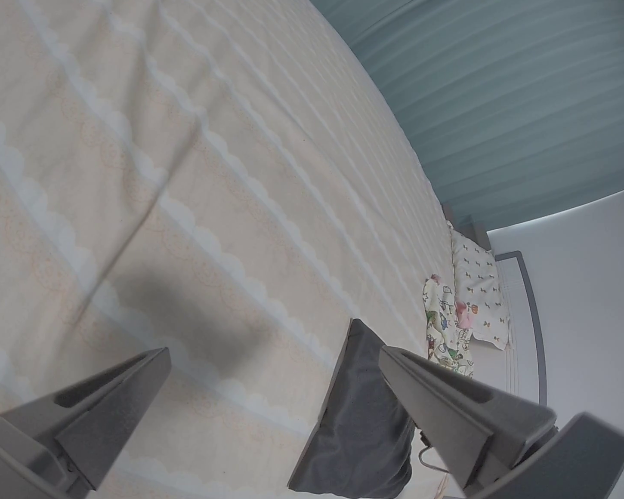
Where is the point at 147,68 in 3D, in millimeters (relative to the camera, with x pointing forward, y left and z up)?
(129, 139, 164)

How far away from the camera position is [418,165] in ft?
3.52

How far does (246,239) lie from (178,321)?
0.09 meters

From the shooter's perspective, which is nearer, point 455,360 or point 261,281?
point 261,281

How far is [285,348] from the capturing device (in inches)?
7.56

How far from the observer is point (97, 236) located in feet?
0.30

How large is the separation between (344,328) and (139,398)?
235mm

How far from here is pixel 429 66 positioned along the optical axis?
1.00m

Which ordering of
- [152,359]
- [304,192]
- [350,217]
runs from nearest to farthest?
[152,359], [304,192], [350,217]

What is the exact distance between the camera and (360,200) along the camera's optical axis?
14.85 inches

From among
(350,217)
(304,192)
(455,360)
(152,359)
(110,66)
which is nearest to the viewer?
(152,359)

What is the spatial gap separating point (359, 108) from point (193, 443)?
2.350 ft

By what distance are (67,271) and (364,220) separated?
0.37 m

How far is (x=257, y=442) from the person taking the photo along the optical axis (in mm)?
146

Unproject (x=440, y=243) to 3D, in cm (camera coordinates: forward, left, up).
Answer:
(98.8, -60.0, 2.4)

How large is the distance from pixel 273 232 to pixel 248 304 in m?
0.07

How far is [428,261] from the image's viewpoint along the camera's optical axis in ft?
2.26

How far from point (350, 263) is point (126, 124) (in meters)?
0.29

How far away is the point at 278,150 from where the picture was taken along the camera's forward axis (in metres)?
0.24

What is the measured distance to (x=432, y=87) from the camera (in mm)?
1086

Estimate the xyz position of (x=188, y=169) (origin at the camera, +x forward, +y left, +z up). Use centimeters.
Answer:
(15.2, 9.5, 6.4)

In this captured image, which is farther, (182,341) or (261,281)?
(261,281)

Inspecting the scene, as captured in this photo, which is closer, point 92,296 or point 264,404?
point 92,296
